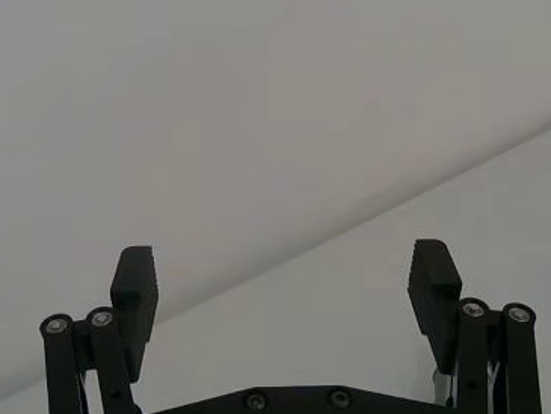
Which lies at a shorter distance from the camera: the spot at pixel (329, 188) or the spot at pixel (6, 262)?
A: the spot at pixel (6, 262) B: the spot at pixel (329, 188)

A

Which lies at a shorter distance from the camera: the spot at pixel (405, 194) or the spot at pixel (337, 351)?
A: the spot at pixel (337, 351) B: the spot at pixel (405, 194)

A

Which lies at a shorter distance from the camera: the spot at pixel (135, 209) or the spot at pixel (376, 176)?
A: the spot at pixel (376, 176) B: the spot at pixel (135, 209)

B

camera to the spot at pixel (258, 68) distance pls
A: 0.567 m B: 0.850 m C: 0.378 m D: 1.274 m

C

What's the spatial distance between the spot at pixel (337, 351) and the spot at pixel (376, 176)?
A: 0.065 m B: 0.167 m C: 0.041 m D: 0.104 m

B

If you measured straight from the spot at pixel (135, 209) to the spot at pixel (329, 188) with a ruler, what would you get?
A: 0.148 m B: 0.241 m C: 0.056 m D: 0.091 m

A

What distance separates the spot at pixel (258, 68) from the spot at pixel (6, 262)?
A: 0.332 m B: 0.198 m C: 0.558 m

B

